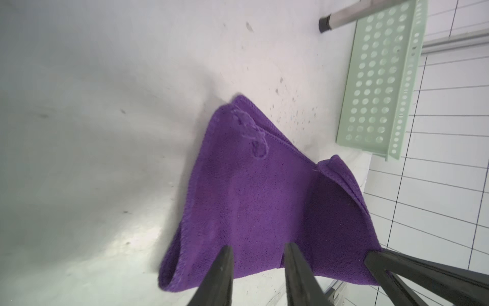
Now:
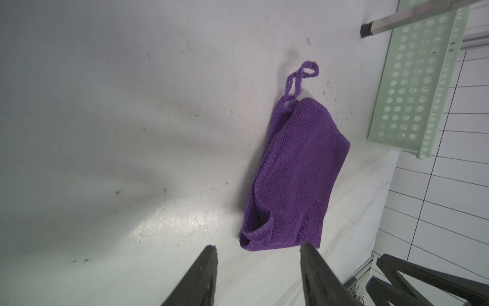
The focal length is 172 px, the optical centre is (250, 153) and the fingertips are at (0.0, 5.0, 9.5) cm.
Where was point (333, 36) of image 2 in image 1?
[284, 26]
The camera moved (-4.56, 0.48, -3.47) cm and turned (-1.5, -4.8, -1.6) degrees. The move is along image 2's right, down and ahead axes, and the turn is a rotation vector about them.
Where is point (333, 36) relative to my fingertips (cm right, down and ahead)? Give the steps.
Match in image 1: (284, 26)
Lens distortion: small
Corrected for the turn = (284, 26) rotated by (1.5, 4.8, 1.6) degrees = (304, 17)
Disparity in x = 304 - 333 = -29 px
Pixels from centre = 304 - 250 = 54 px
Depth = (focal length * move right - pixels from centre * move ahead) / disparity = (172 * (-4.56) - 54 * (-3.47)) / (-29) = (-784.32 - (-187.38)) / (-29) = -596.94 / (-29) = 20.6 cm
Right of the camera ~ 10.0 cm
Down from the camera ~ -13.1 cm
Offset = (right, down, depth) - fingertips = (10.0, -13.1, 20.6) - (0.0, 5.0, 9.5) = (10.0, -18.1, 11.1) cm
Between the fingers? no
